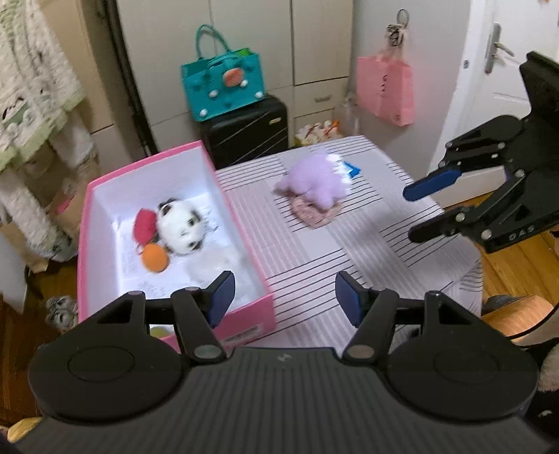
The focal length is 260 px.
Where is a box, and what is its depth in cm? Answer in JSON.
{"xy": [111, 270], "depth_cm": 32.6}
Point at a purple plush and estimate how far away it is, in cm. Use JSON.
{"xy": [311, 178], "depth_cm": 38.8}
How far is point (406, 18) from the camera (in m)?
0.736
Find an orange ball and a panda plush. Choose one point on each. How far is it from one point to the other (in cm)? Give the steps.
Orange ball: at (154, 256), depth ≈ 33.7 cm
Panda plush: at (181, 227), depth ≈ 33.5 cm
Gap across the image ≈ 6.2 cm
Depth gap = 33.7 - 33.5 = 0.2 cm
Distance = sqrt(gap across the image^2 + depth gap^2) = sqrt(6.2^2 + 0.2^2) = 6.2 cm
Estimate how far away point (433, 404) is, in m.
0.035
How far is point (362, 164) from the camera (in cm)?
51.3
